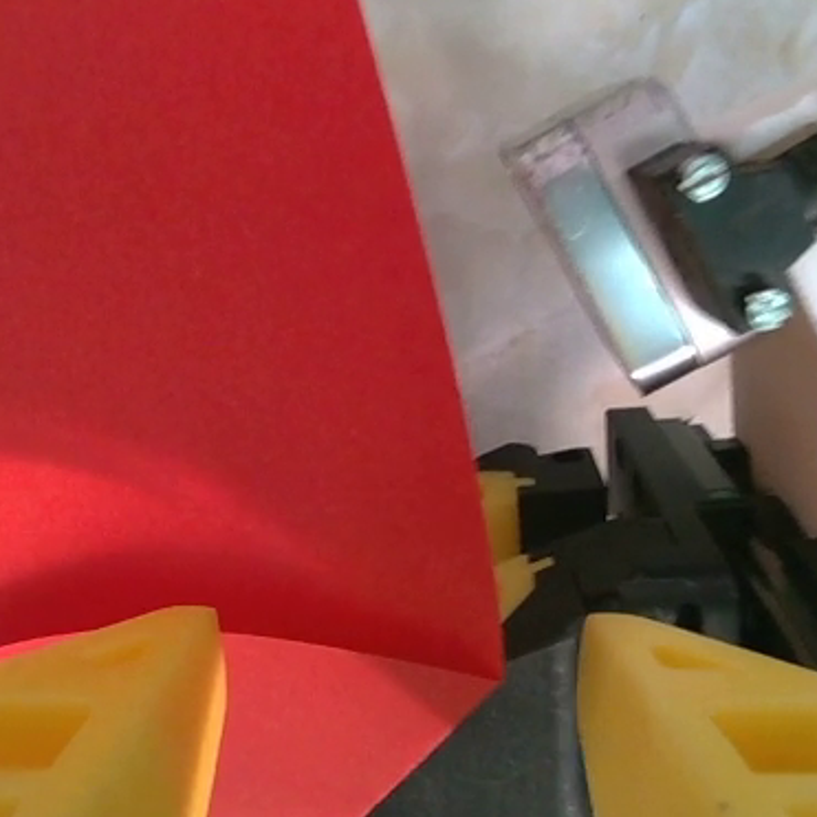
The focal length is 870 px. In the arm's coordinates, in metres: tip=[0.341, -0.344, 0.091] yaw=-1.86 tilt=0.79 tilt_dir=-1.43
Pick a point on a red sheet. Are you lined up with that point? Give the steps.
Red sheet: pixel (1, 274)
Going straight down, the gripper lands at: (114, 488)
Offset right in the image ≈ -0.021 m
Offset up in the image ≈ 0.039 m
Image right, in the arm's axes = (cos(yaw), sin(yaw)) = (cos(-1.86), sin(-1.86)) = (-0.285, -0.958)
Image up, in the arm's axes = (-sin(yaw), cos(yaw)) = (0.958, -0.285)
Move = offset right × image right + offset up × image up = -0.021 × (-0.285, -0.958) + 0.039 × (0.958, -0.285) = (0.043, 0.009) m
Target = tip + move = (0.341, -0.344) + (0.043, 0.009) = (0.384, -0.335) m
Distance to move = √(0.043² + 0.009²) = 0.044 m
Lined up (within 0.02 m)? 0.044 ≥ 0.02, so no
